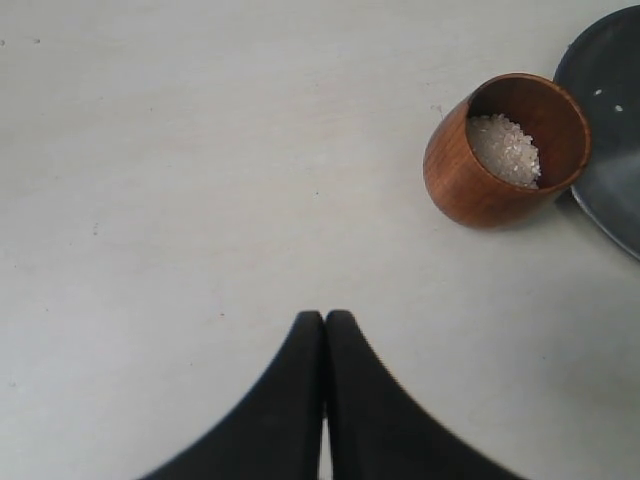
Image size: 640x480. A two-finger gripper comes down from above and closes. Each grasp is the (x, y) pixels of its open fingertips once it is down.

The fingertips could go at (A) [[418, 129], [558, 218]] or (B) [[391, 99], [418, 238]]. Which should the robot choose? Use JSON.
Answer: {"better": "A", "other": "misses"}

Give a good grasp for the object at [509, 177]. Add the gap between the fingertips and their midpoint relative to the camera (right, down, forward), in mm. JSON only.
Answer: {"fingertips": [[422, 131], [524, 233]], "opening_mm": 90, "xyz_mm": [97, -23, 313]}

